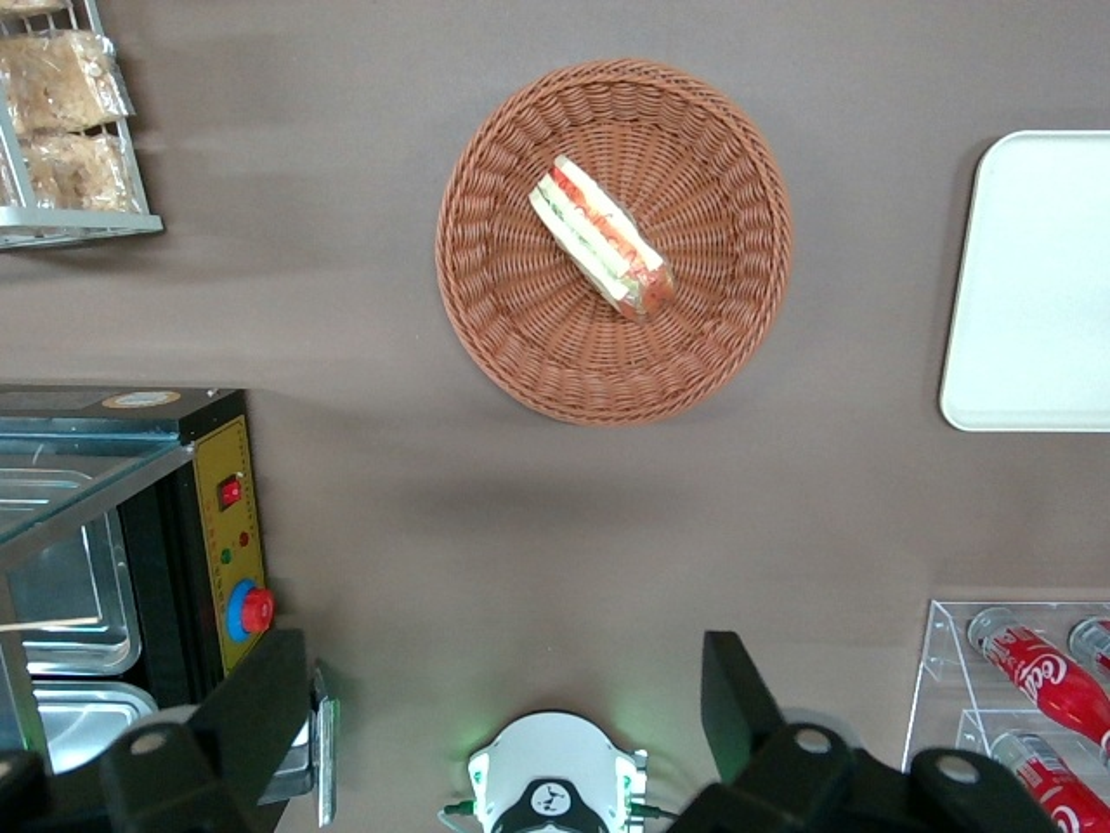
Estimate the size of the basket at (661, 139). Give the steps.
Real span: about 29.1 cm
Opposite edges: (613, 61), (613, 424)
Span in the image = 424 - 61 = 363 px
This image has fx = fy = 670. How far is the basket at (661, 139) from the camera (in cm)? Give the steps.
Distance from the camera = focal length * real span / span in the image = 670 * 29.1 / 363 = 53.7 cm
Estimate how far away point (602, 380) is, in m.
0.62
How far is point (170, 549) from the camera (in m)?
0.55
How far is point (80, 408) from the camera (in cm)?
56.6
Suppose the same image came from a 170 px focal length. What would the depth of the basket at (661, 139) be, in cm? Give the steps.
Distance from the camera = focal length * real span / span in the image = 170 * 29.1 / 363 = 13.6 cm
